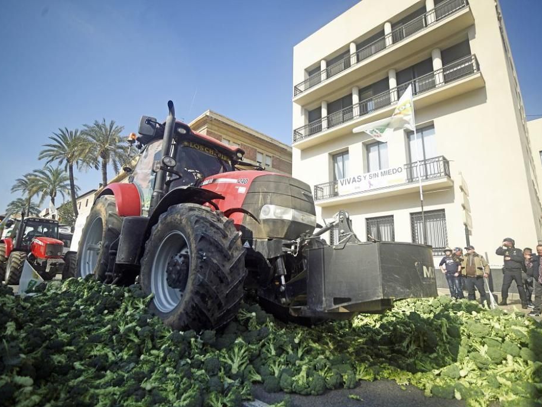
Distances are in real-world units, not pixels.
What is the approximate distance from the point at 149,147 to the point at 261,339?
13.4 ft

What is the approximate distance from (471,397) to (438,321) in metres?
1.39

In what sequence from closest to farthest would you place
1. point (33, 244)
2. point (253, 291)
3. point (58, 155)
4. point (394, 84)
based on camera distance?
point (253, 291) → point (33, 244) → point (394, 84) → point (58, 155)

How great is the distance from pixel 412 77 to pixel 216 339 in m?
16.7

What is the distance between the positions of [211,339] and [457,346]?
2.60m

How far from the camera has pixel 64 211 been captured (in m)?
43.2

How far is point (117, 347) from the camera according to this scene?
2.82m

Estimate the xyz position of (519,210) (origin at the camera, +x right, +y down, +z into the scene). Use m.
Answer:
(9.15, 0.25, 11.80)

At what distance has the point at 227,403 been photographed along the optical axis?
6.98 feet

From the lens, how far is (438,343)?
11.4 feet

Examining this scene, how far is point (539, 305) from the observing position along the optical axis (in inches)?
320

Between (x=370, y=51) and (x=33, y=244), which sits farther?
(x=370, y=51)

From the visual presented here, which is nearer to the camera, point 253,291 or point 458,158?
point 253,291

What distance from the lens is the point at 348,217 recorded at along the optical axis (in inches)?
131

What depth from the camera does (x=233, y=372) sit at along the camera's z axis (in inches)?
103

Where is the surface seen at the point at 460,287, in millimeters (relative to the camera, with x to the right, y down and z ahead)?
(5730, 2554, 9710)

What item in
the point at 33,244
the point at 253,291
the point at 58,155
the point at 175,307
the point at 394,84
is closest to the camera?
the point at 175,307

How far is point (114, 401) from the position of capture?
208cm

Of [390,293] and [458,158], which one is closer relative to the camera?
[390,293]

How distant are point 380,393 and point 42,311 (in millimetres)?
3624

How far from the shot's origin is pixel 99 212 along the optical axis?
5.31 meters

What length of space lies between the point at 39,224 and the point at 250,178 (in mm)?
12802

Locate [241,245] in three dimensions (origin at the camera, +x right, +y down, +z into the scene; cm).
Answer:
(-28, 40, 299)
